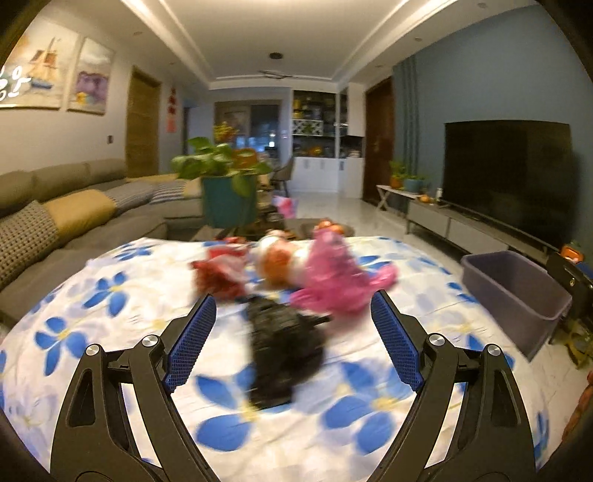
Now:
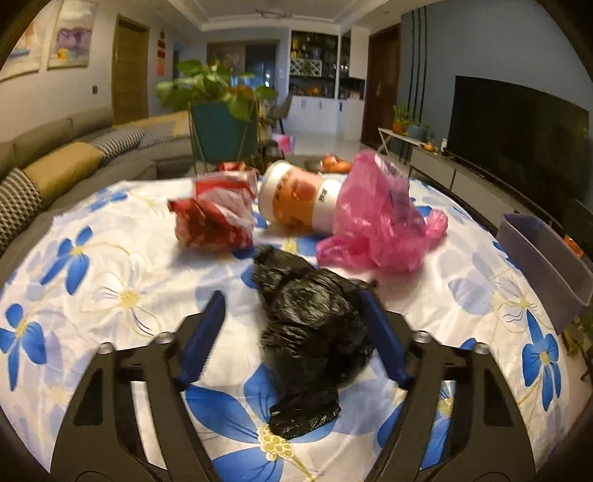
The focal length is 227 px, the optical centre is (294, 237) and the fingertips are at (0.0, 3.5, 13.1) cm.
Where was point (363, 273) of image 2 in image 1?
[323, 312]
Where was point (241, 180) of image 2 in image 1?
[240, 249]
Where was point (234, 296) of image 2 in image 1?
[231, 326]
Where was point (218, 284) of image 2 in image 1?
[221, 318]
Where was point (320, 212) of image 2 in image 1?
[295, 272]
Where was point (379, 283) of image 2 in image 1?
[333, 320]
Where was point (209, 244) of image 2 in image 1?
[218, 293]
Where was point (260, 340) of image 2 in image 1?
[248, 351]
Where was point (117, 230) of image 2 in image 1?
[147, 277]
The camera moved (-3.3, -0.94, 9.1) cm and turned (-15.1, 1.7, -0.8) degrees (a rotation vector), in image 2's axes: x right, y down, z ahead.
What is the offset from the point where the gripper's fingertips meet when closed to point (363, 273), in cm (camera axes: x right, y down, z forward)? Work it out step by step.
Match in image 1: (323, 312)
Lens distortion: small
Without the rotation = (323, 312) rotated by (15.1, -1.7, 0.8) degrees = (314, 250)
Parallax in x = 314 - 363 = -49 px
Pixels from centre = 314 - 294 = 20 px
Depth = (focal length · move right - pixels from centre · move ahead) / parallax = (227 · (-3.3) - 20 · 9.1) / (-49) = (-749.1 - 182) / (-49) = -931.1 / (-49) = 19.0 cm
Right of the camera ≈ 6.0 cm
Down from the camera ≈ 3.1 cm
From the fingertips = (right, down, depth) - fingertips = (6.0, 3.1, 19.0) - (0.0, 3.5, 13.1) = (6.0, -0.4, 5.9) cm
Would closing now pinch that exact spot? no
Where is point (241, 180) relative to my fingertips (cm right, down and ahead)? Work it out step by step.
Match in image 1: (240, 249)
Lens distortion: small
Without the rotation = (240, 249) rotated by (15.1, -1.7, 0.8) degrees = (232, 187)
Parallax in x = 232 - 241 = -9 px, too small to triangulate
Estimated depth ≈ 20.0 cm
Right of the camera ≈ -4.8 cm
Down from the camera ≈ -5.2 cm
From the fingertips = (right, down, depth) - fingertips = (-4.8, -5.2, 20.0) - (0.0, 3.5, 13.1) = (-4.8, -8.7, 6.9) cm
Would closing now pinch that exact spot? no
